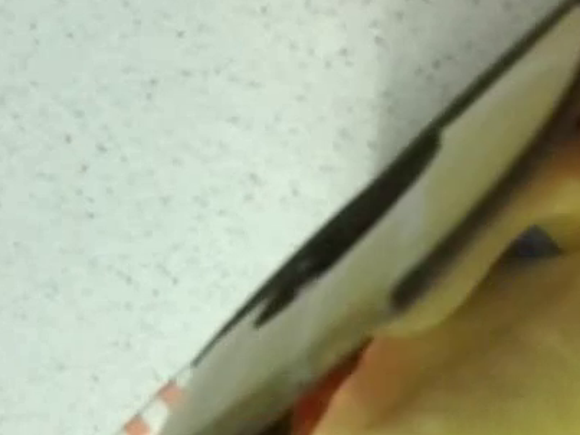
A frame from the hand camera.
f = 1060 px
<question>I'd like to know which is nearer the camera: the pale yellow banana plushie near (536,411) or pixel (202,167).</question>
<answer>the pale yellow banana plushie near (536,411)</answer>
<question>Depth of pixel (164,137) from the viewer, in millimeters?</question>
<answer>262 millimeters</answer>
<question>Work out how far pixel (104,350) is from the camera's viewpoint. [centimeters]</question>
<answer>29.9 centimeters</answer>
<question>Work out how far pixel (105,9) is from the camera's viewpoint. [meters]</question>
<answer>0.252 meters</answer>
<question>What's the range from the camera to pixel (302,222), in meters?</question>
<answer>0.258 meters</answer>
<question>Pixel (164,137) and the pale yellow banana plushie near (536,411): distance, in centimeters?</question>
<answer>13.6 centimeters</answer>
